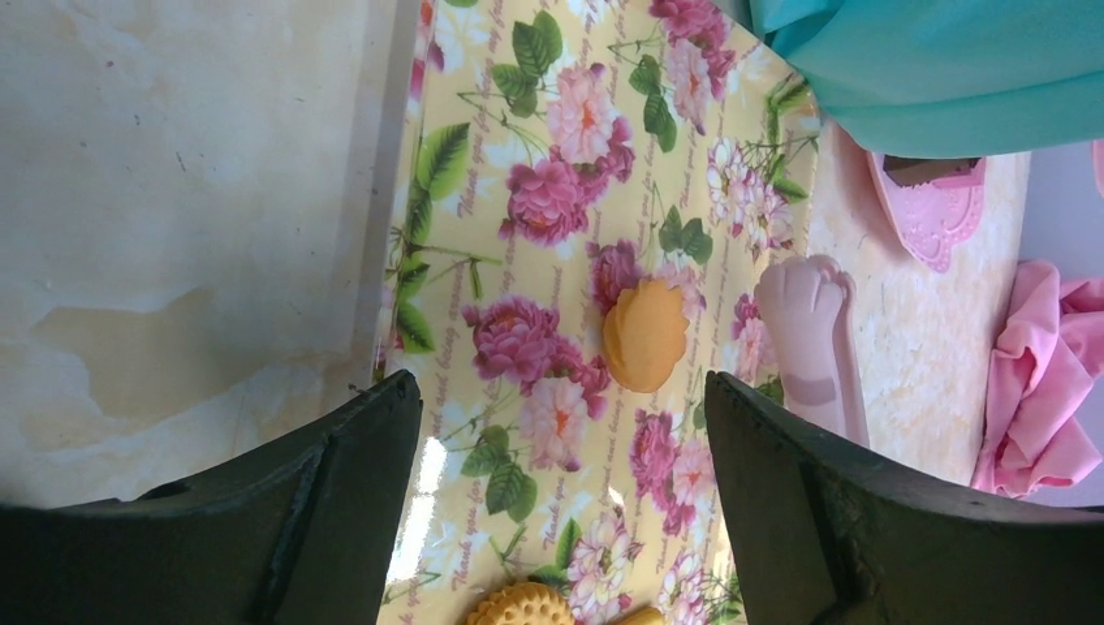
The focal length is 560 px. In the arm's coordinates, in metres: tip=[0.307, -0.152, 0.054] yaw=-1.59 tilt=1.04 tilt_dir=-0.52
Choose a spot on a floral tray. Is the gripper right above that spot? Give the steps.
Floral tray: at (611, 155)
Where the gripper would land: (487, 372)
Offset right in the image ≈ 0.050 m
Offset up in the image ≈ 0.076 m
Image right, in the arm's axes = (cos(yaw), sin(yaw)) = (cos(-1.59), sin(-1.59)) = (-0.019, -1.000)
Image up, in the arm's axes = (-sin(yaw), cos(yaw)) = (1.000, -0.019)
Move = offset right * image right + offset up * image up = 0.050 * (-0.019, -1.000) + 0.076 * (1.000, -0.019) = (0.075, -0.051) m
New position = tip + move = (0.307, -0.152) + (0.075, -0.051) = (0.382, -0.203) m
Distance to move = sqrt(0.075^2 + (-0.051)^2) = 0.091 m
Lined up (within 0.02 m)? 0.091 >= 0.02, so no
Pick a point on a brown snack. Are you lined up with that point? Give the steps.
Brown snack: at (646, 324)
Where the gripper would land: (487, 372)
Offset right in the image ≈ 0.055 m
Offset up in the image ≈ 0.014 m
Image right, in the arm's axes = (cos(yaw), sin(yaw)) = (cos(-1.59), sin(-1.59)) = (-0.019, -1.000)
Image up, in the arm's axes = (-sin(yaw), cos(yaw)) = (1.000, -0.019)
Move = offset right * image right + offset up * image up = 0.055 * (-0.019, -1.000) + 0.014 * (1.000, -0.019) = (0.013, -0.055) m
New position = tip + move = (0.307, -0.152) + (0.013, -0.055) = (0.320, -0.207) m
Distance to move = sqrt(0.013^2 + (-0.055)^2) = 0.057 m
Lined up (within 0.02 m)? 0.057 >= 0.02, so no
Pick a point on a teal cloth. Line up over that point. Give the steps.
Teal cloth: at (952, 78)
Where the gripper would land: (487, 372)
Offset right in the image ≈ 0.130 m
Offset up in the image ≈ 0.100 m
Image right, in the arm's axes = (cos(yaw), sin(yaw)) = (cos(-1.59), sin(-1.59)) = (-0.019, -1.000)
Image up, in the arm's axes = (-sin(yaw), cos(yaw)) = (1.000, -0.019)
Move = offset right * image right + offset up * image up = 0.130 * (-0.019, -1.000) + 0.100 * (1.000, -0.019) = (0.098, -0.132) m
New position = tip + move = (0.307, -0.152) + (0.098, -0.132) = (0.405, -0.284) m
Distance to move = sqrt(0.098^2 + (-0.132)^2) = 0.164 m
Lined up already (within 0.02 m)? 0.164 >= 0.02, so no
